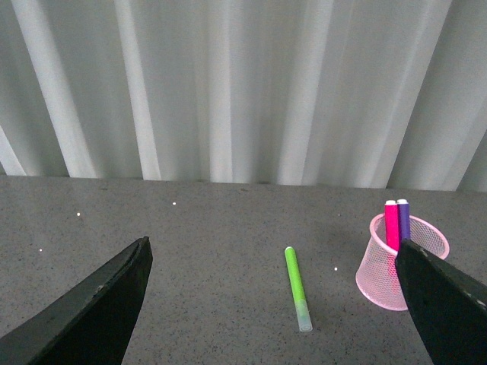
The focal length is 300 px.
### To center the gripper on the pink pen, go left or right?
right

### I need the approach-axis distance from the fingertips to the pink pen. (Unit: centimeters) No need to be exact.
21 centimetres

